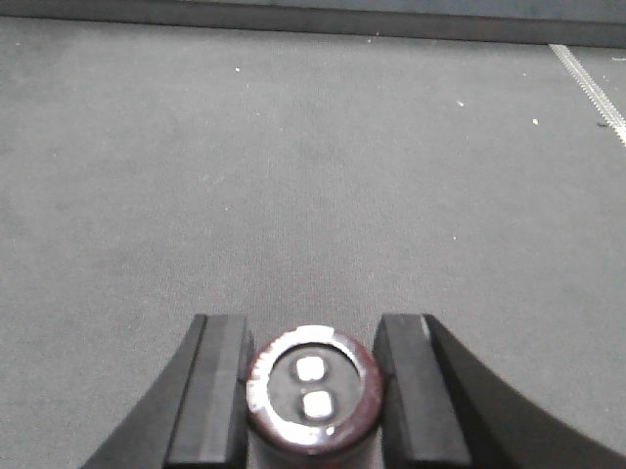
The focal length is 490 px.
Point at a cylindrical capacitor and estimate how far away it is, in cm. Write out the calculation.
Location: (314, 390)
Endpoints: (246, 397), (381, 397)
Size in the image = 381 − 246 = 135 px
Physical size ≈ 2.5 cm
Distance from the camera = focal length × physical size / size in the image = 490 × 2.5 / 135 = 9.1 cm
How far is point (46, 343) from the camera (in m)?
0.390
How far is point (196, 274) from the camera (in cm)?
44.6
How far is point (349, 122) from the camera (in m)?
0.624
